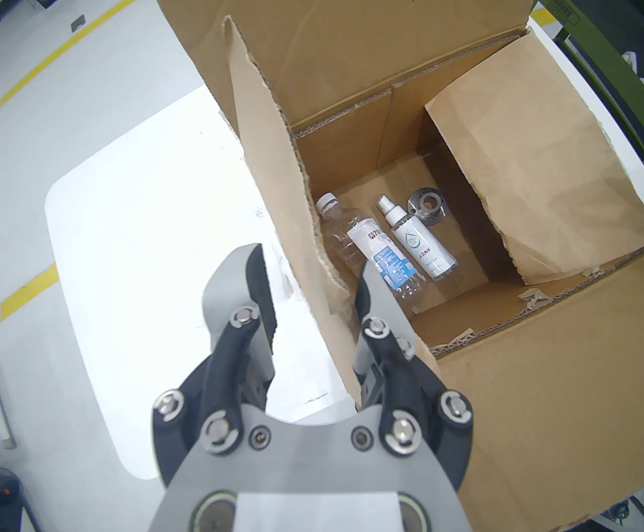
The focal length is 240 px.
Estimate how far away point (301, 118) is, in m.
0.22
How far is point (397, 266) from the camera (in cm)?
28.4
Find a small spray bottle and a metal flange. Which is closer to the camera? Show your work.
Small spray bottle: at (416, 238), depth ≈ 31.1 cm
Metal flange: at (426, 203), depth ≈ 35.1 cm
Comparison: 31.1 < 35.1
Closer: small spray bottle
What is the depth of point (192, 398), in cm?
6.9
